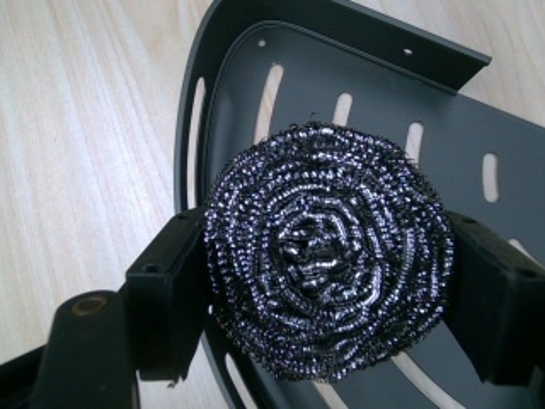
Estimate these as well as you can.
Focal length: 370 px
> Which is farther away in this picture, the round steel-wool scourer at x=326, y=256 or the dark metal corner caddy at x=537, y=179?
dark metal corner caddy
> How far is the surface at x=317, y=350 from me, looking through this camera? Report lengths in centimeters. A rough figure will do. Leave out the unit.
7
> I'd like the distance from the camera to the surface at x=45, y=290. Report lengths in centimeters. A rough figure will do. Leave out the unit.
21
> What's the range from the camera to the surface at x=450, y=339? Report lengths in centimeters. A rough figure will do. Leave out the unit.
18
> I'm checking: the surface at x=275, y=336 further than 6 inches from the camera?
no
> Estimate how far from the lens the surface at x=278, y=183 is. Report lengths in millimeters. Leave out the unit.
69
